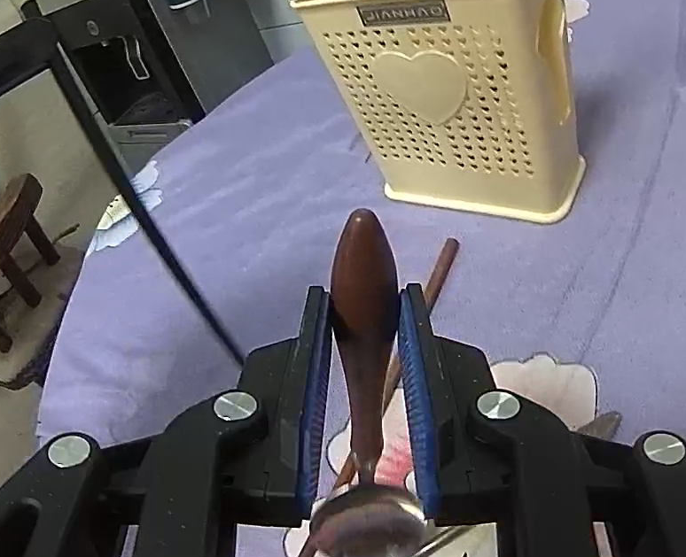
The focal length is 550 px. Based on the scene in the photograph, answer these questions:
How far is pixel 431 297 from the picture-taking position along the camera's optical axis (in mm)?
301

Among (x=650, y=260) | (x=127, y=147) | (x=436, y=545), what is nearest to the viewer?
(x=436, y=545)

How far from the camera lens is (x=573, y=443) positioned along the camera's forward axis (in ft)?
0.244

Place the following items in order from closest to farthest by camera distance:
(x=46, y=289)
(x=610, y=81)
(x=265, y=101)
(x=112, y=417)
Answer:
(x=112, y=417) → (x=610, y=81) → (x=265, y=101) → (x=46, y=289)

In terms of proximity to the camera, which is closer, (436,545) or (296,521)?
(296,521)

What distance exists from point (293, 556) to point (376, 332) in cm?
17.2

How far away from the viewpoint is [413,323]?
108 mm

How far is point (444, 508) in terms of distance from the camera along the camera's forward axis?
74 mm

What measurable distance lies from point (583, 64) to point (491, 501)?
412 mm

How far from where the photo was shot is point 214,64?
1014mm

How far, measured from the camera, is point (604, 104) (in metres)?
0.348

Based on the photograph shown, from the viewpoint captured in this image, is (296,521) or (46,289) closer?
(296,521)

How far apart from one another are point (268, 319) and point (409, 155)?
0.447 feet

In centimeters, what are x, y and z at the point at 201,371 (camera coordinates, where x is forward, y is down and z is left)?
(33.3, 6.1, 8.8)

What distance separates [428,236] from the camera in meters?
0.338

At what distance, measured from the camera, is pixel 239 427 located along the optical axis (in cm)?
8.0

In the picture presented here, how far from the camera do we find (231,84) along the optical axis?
1.068m

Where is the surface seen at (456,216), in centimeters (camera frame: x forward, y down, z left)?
(34.0, -3.8, -7.2)

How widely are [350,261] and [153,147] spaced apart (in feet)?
3.692

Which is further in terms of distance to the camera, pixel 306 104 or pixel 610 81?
pixel 306 104

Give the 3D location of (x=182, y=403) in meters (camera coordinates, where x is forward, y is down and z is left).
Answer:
(0.321, 0.080, 0.098)

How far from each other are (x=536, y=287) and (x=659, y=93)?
189mm

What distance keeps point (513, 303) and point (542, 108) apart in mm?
104
